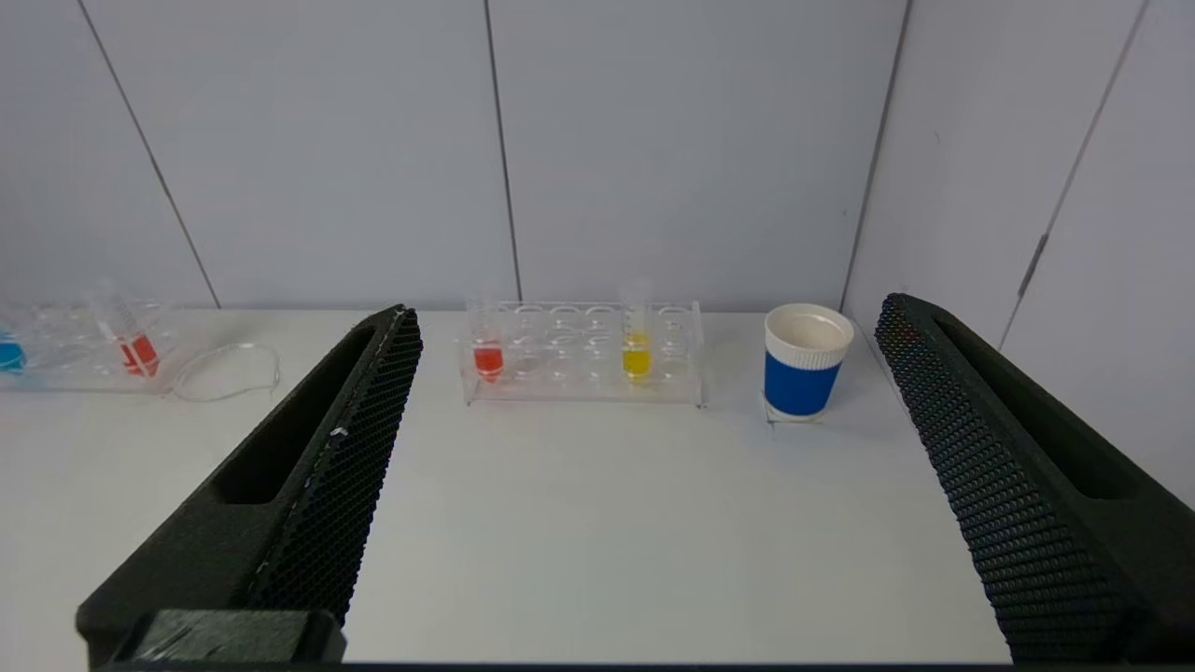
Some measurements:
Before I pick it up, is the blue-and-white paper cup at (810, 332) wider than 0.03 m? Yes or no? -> Yes.
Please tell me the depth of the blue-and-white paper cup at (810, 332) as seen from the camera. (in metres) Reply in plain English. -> The blue-and-white paper cup at (810, 332) appears at a camera distance of 0.560 m.
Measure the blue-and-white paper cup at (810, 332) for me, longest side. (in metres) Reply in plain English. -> Judging from the image, the blue-and-white paper cup at (810, 332) is about 0.108 m long.
